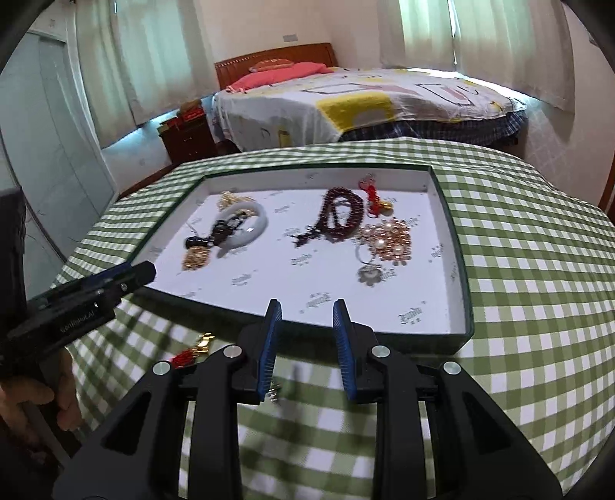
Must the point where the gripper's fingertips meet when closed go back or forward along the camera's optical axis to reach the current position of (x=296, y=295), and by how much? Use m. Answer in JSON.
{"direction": "forward", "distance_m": 0.063}

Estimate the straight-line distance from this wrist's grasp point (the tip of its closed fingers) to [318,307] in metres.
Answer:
0.053

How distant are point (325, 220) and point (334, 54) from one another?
9.582 feet

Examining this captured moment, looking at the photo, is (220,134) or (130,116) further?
(220,134)

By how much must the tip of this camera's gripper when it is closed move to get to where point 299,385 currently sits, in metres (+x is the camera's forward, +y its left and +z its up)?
(0.010, 0.007, -0.055)

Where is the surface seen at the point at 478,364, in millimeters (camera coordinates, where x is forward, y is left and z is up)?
(119, -120, -81)

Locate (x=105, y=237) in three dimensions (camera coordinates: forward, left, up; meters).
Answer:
(0.359, 0.419, 0.023)

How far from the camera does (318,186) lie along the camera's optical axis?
0.996 feet

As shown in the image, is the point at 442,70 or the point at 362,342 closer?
the point at 362,342

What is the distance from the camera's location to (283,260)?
224 mm

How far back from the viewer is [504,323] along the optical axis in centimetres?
13.3

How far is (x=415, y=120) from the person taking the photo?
0.571 m

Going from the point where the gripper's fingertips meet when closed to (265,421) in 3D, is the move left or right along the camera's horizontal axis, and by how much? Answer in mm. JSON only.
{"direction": "left", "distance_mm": 28}

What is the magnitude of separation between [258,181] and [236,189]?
0.043 meters

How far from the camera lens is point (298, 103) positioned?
0.532m

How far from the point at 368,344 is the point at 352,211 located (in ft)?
0.602

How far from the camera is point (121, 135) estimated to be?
5.163 ft

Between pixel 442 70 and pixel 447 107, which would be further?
pixel 442 70

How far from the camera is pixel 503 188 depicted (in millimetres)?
245

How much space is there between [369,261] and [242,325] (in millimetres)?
121

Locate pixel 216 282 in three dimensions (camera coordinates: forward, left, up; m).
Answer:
(0.218, 0.089, -0.033)

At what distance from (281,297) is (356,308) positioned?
0.062 m

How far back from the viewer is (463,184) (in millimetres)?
261

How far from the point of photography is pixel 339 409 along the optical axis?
123 millimetres

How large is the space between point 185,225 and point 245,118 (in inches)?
36.62

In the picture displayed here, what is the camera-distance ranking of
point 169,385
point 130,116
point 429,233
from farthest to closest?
point 130,116 > point 429,233 > point 169,385

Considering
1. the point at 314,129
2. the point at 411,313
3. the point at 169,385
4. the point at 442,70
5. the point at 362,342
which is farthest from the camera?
the point at 442,70
